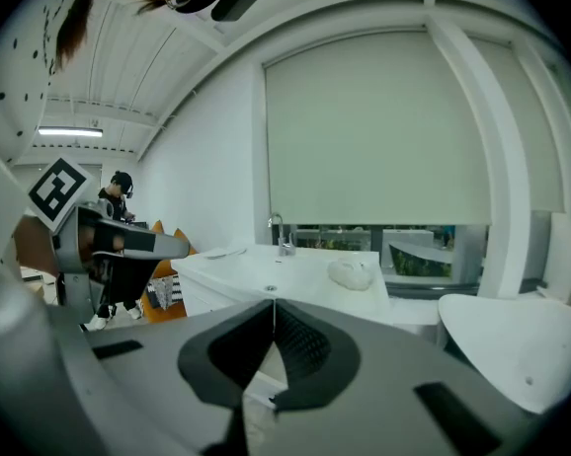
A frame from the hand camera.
Find the distance between the large pale blind @ (374, 136) and the camera. In cm, please. No need to be exact. Somewhere near 65 centimeters.
Could you estimate how far the surface at (304, 190) is from the camera? In cm, please. No need to be exact. Around 89 centimeters.
Work out how far the surface at (284, 215) is from the camera's viewpoint. In cm, please. No need to be exact. The depth is 99 centimeters.
Is it the case that the surface at (245, 292) is closer to the camera than the surface at (263, 185)? Write 1 for yes and 0 for no. 1
How far off is the surface at (337, 105) from whoever took this picture? In cm, please. No need to be exact. That's 70 centimeters.
How much distance separates the camera from the surface at (225, 108)? In cm, please. No need to be exact. 90 centimeters, roughly.
